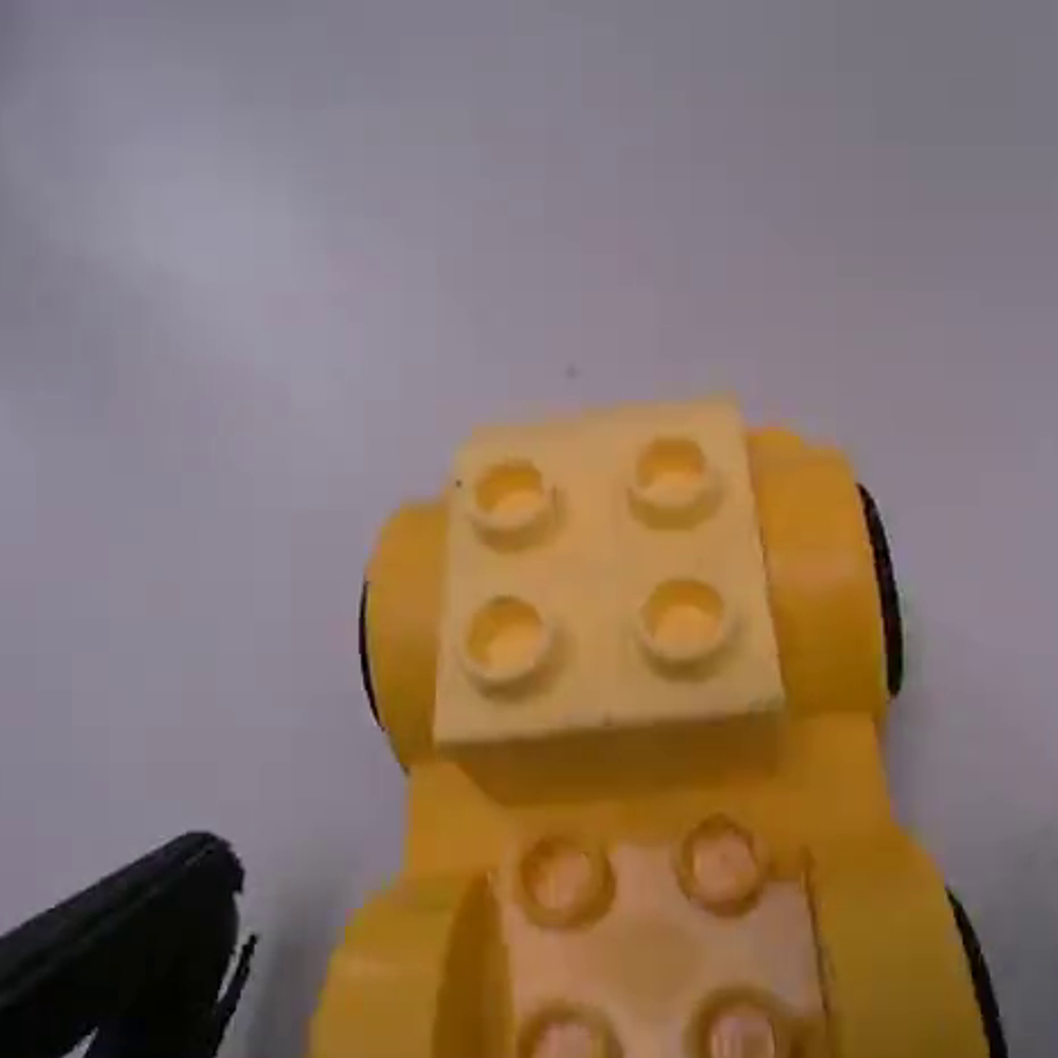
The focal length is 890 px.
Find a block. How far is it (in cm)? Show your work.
Location: (605, 607)
Edges: (447, 584), (763, 556)
Apparent span = sqrt((763 - 447)^2 + (584 - 556)^2) = 317 px
Physical span: about 3.1 cm
Depth = focal length * physical span / apparent span = 890 * 3.1 / 317 = 8.7 cm
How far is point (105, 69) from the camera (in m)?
0.25
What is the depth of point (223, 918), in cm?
9.3
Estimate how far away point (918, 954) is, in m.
0.07
